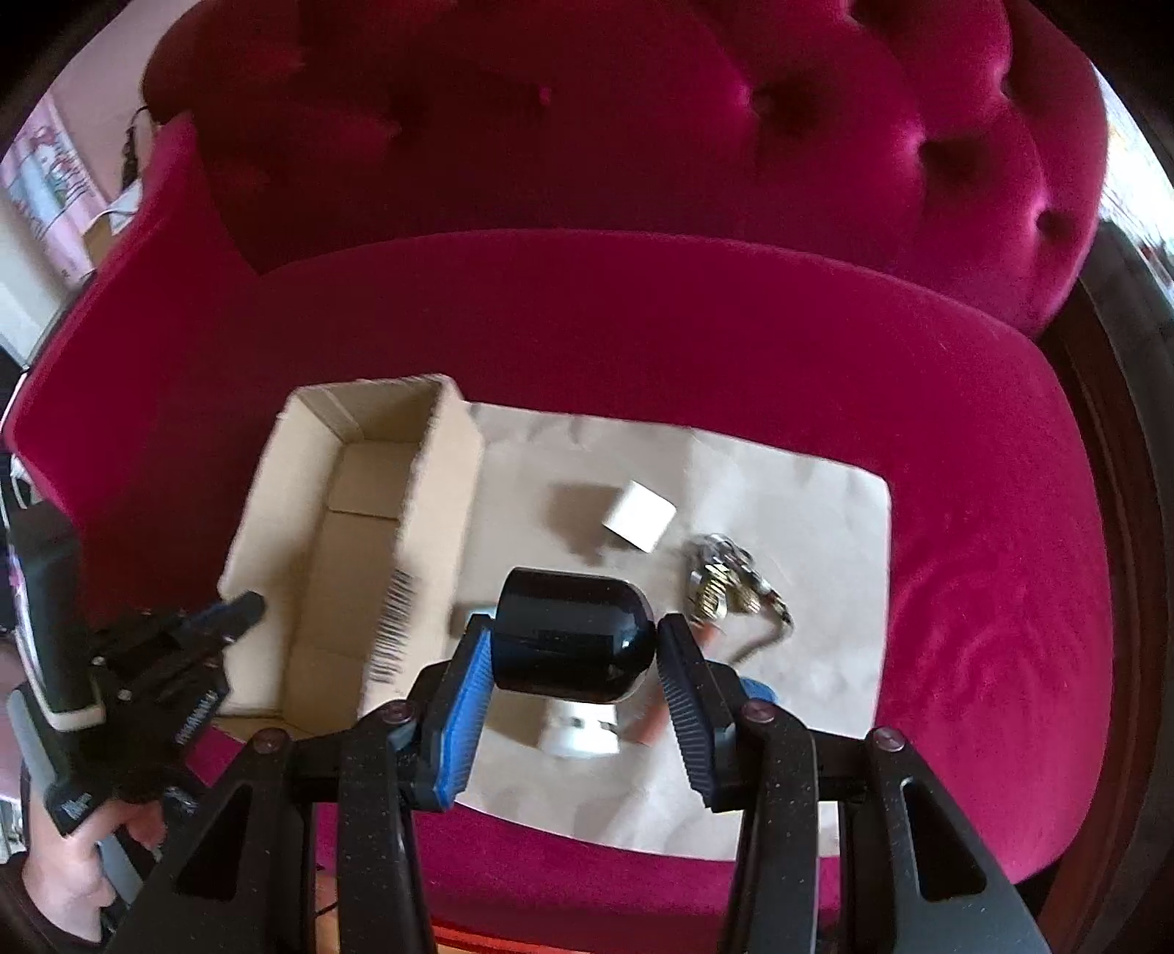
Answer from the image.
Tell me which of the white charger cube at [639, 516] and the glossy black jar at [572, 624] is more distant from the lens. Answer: The white charger cube lies farther out.
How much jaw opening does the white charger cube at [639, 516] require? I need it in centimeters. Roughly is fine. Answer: I'd estimate 3 centimeters.
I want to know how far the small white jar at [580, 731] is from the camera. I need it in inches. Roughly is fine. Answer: The depth is 8 inches.
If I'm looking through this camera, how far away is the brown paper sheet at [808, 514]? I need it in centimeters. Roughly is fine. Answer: Maybe 25 centimeters.
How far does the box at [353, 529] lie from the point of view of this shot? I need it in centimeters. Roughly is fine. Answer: The camera is 27 centimeters from the box at [353, 529].
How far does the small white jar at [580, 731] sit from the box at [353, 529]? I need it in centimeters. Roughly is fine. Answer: About 19 centimeters, straight-line.
